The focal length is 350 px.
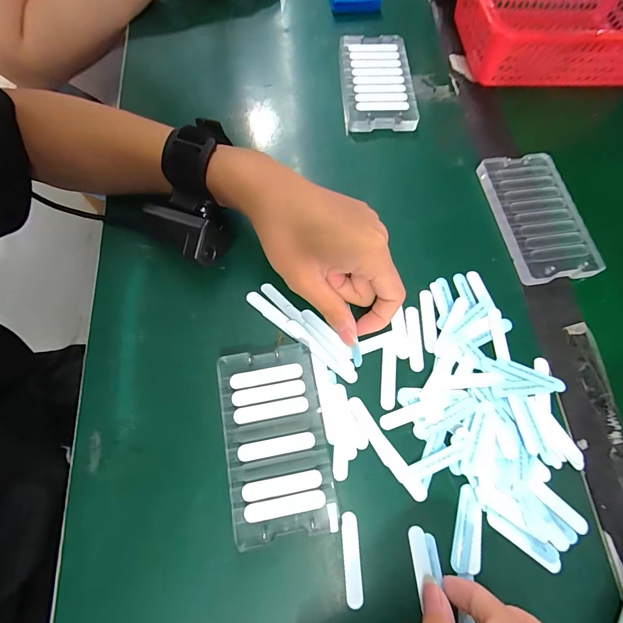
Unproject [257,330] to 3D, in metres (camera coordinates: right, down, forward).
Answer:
(-0.042, 0.015, 0.274)

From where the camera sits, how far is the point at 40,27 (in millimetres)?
365

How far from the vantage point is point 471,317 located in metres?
0.27

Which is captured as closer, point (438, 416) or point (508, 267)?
point (438, 416)

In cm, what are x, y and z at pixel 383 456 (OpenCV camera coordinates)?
(4.9, 10.0, 24.1)

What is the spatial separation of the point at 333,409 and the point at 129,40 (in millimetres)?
433

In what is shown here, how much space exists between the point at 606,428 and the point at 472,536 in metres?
0.13

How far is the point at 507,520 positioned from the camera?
229 millimetres

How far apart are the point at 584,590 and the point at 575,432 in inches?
3.75

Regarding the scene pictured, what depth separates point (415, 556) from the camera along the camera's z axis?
0.22 metres

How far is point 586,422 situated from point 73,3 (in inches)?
24.51

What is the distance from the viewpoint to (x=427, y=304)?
282 millimetres

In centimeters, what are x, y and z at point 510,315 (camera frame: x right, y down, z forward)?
(16.0, 0.3, 28.0)

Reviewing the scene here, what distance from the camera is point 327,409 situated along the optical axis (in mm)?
250

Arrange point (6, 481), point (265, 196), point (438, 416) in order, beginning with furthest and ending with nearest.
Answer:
point (6, 481), point (438, 416), point (265, 196)

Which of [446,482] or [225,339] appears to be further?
[225,339]

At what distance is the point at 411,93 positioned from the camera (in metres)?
0.35

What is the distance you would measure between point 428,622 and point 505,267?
254 mm

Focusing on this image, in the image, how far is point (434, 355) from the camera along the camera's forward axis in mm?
267

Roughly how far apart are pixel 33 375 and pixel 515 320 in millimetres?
427

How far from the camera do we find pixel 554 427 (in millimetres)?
250

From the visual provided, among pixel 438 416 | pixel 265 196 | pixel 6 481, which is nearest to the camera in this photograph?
pixel 265 196
